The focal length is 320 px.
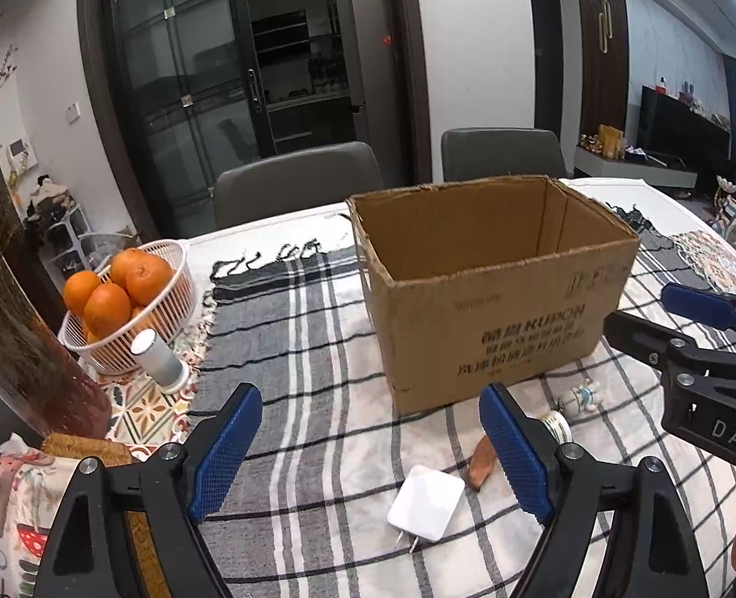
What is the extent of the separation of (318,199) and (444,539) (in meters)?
0.631

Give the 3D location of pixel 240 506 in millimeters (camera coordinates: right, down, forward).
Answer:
(-112, 182, 220)

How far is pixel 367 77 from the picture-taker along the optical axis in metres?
1.312

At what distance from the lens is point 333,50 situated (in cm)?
259.9

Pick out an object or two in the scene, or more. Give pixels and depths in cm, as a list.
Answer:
- small white cylinder (160, 361): 29.8 cm
- white charger plug (426, 500): 19.7 cm
- white basket (177, 280): 38.2 cm

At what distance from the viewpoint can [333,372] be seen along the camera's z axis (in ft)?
1.070

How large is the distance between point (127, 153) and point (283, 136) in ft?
6.595

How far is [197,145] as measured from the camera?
1.270 meters

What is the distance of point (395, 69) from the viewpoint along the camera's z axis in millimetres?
1276

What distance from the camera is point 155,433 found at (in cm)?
27.9

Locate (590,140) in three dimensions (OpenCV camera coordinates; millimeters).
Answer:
(1901, -1367, 1988)

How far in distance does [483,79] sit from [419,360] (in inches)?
59.56

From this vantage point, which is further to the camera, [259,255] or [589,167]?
[589,167]

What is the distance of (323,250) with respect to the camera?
509 millimetres

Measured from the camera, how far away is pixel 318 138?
2965 millimetres

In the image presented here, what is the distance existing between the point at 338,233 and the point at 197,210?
1334 millimetres

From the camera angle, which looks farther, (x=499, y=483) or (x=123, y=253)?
(x=123, y=253)

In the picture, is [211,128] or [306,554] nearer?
[306,554]
